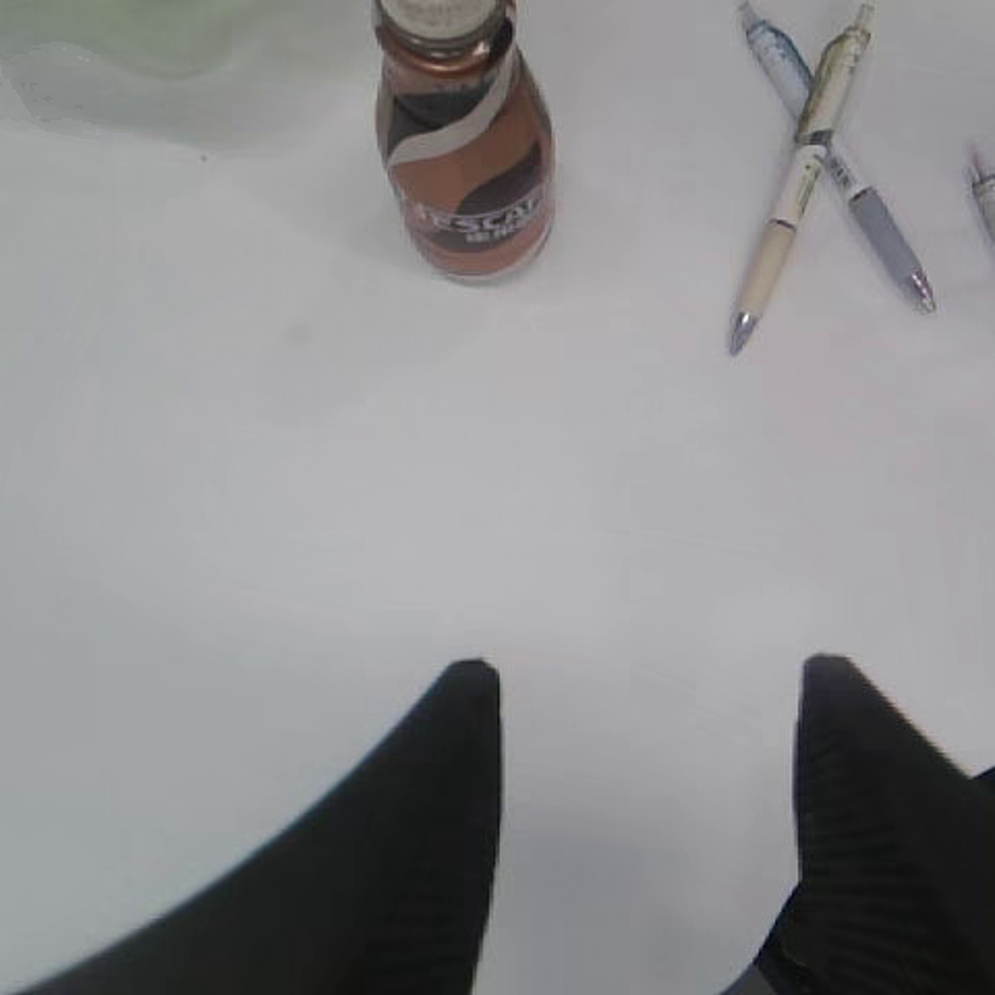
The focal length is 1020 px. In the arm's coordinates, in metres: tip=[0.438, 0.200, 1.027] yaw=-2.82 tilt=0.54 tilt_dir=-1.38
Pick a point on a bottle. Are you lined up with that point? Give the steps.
Bottle: pixel (461, 112)
Where the gripper would land: (584, 665)
Gap right in the picture ≈ -0.041 m
Gap up in the picture ≈ 0.160 m
Picture right, in the arm's axes = (cos(yaw), sin(yaw)) = (cos(-2.82), sin(-2.82)) = (-0.949, -0.316)
Picture up, in the arm's axes = (-sin(yaw), cos(yaw)) = (0.316, -0.949)
Move = gap right × picture right + gap up × picture up = -0.041 × (-0.949, -0.316) + 0.160 × (0.316, -0.949) = (0.089, -0.139) m
New position = tip + move = (0.438, 0.200) + (0.089, -0.139) = (0.527, 0.061) m
Length of the move = √(0.089² + (-0.139)²) = 0.165 m
Lined up (within 0.02 m)? 0.165 ≥ 0.02, so no
